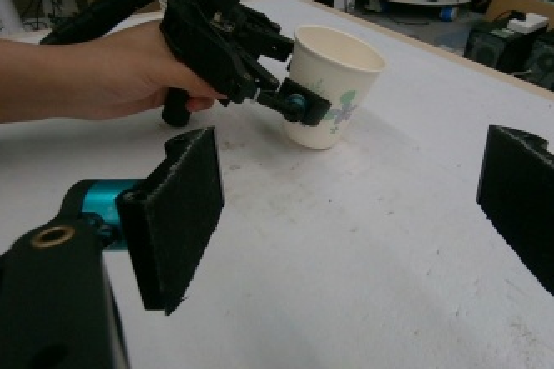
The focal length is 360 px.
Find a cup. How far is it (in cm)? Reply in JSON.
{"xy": [337, 64], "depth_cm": 25.2}
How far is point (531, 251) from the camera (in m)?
0.087
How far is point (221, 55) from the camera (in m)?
0.235
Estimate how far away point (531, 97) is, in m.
0.407
